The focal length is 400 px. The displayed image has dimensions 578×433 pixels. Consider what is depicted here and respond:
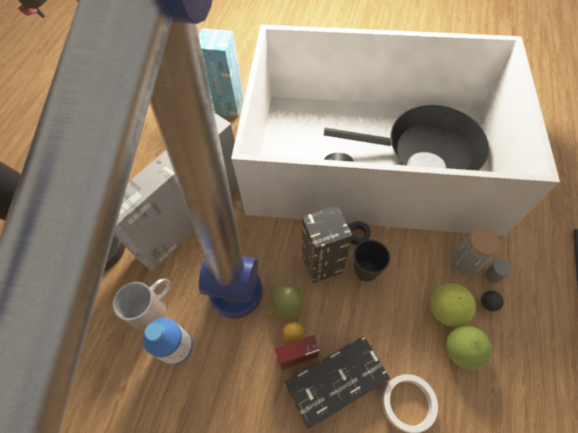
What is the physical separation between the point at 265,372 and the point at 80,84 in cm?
65.5

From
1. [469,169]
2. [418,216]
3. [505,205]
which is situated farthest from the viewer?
[469,169]

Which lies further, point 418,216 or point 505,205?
point 418,216

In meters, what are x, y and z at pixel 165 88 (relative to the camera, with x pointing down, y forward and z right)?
(-0.123, 0.382, -0.118)

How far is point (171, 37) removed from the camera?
345 mm

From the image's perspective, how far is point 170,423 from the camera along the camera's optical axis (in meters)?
0.74

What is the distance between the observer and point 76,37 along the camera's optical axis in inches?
10.68

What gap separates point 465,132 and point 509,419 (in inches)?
26.26

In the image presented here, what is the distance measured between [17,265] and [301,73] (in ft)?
3.06

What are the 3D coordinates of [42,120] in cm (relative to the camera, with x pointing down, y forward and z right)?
(-6.3, 26.3, -16.3)

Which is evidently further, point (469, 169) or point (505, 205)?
point (469, 169)

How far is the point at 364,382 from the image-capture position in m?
0.73

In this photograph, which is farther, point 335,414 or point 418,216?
point 418,216

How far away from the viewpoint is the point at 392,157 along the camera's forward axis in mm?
1018

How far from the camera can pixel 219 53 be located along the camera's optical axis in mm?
923

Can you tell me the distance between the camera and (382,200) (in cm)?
83.3

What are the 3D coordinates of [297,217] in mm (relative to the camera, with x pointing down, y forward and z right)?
(3, 936, 20)

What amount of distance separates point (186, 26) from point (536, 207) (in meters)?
0.91

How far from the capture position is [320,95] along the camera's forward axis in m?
1.11

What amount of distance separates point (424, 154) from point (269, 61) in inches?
18.01

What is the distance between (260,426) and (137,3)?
2.310ft

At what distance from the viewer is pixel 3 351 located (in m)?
0.23

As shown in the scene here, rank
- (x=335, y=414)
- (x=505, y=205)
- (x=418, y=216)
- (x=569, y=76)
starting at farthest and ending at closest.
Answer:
(x=569, y=76)
(x=418, y=216)
(x=505, y=205)
(x=335, y=414)
